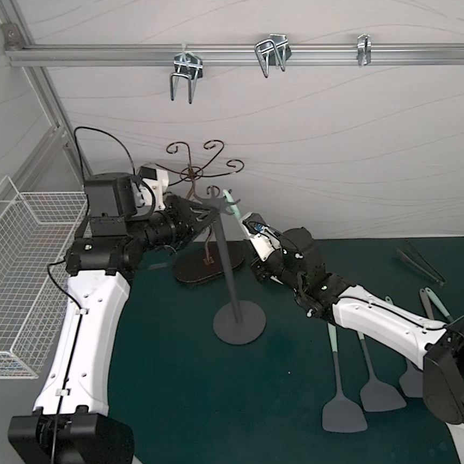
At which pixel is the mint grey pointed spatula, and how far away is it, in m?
(429, 293), 1.112 m
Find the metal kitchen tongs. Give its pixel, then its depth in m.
(441, 280), 1.143 m
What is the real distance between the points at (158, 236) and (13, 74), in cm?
52.5
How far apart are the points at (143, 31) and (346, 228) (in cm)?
71.2
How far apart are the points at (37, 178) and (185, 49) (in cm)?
40.7
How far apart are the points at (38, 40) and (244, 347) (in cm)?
80.3
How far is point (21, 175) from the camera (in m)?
0.800
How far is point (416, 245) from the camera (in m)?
1.206
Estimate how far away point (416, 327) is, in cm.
57.5
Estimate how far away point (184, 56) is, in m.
0.787
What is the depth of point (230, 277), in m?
0.891
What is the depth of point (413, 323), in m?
0.583
